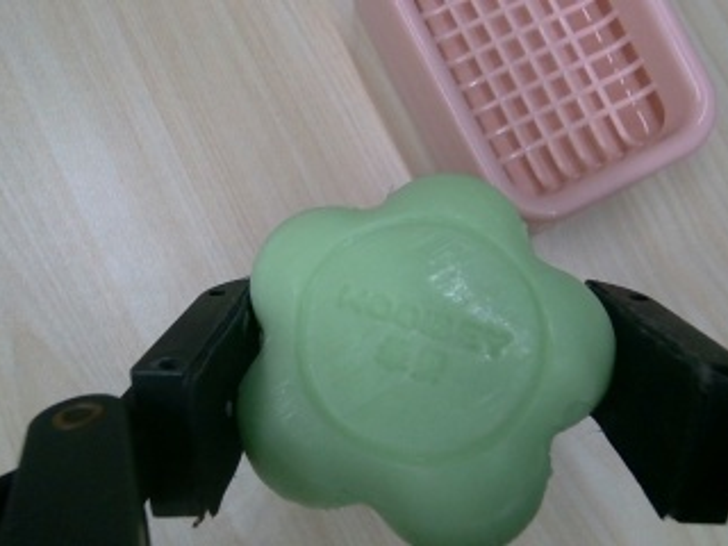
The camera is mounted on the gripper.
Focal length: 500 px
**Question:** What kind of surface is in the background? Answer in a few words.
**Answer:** A light wood-grain surface

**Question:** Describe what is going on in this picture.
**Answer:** A black gripper is holding a green, flower-shaped bar of soap between its two jaws. Behind it, at the top right, a pink dish with a grid inside sits on a pale wood-grain surface.

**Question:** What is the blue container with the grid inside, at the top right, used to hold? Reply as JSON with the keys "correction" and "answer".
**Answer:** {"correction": "The container with the grid at the top right is pink, not blue.", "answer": "It looks like a dish for holding soap."}

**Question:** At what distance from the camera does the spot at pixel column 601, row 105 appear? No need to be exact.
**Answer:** 0.18 m.

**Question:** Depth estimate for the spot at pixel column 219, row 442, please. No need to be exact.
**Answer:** 0.07 m.

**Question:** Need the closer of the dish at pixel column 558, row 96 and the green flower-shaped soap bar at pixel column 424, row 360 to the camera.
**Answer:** The green flower-shaped soap bar.

